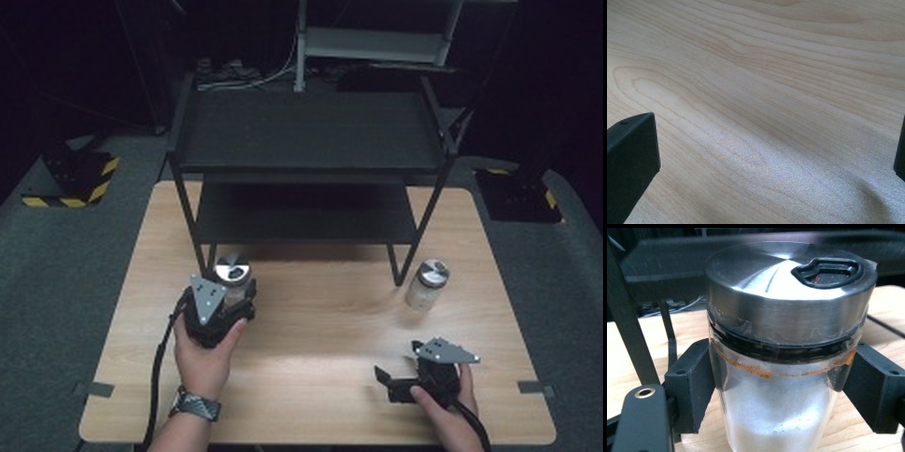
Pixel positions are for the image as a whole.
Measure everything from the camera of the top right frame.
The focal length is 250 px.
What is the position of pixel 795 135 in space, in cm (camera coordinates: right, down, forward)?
(3.0, 1.8, 19.1)

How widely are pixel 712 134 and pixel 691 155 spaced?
2.2 centimetres

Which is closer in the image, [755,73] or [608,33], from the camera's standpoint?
[755,73]

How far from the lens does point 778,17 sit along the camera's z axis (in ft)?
0.93

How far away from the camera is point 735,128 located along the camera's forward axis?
0.20 m

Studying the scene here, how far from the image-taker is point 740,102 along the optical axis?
21.5cm

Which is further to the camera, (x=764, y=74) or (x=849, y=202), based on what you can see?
(x=764, y=74)

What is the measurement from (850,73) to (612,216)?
0.21 meters

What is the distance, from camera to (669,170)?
0.602 feet

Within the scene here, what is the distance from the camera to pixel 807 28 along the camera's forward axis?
0.27 metres

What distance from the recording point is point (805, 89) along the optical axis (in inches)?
8.49

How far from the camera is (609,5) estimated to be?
0.34m

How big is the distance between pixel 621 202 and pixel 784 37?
0.748 ft

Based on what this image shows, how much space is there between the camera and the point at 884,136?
7.18 inches

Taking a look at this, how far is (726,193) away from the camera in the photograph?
0.557 feet

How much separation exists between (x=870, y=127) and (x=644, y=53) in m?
0.24

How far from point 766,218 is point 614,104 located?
171mm

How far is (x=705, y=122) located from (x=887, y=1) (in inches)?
9.72

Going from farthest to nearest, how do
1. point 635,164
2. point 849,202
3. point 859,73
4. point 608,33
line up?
point 608,33
point 859,73
point 849,202
point 635,164

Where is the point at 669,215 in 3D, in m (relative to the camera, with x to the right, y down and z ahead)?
(-0.057, 0.068, 0.165)

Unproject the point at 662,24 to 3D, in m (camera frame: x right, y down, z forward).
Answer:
(-0.114, -0.107, 0.297)

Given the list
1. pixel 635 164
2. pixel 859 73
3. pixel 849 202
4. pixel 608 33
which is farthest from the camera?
pixel 608 33

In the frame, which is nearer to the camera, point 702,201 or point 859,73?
point 702,201
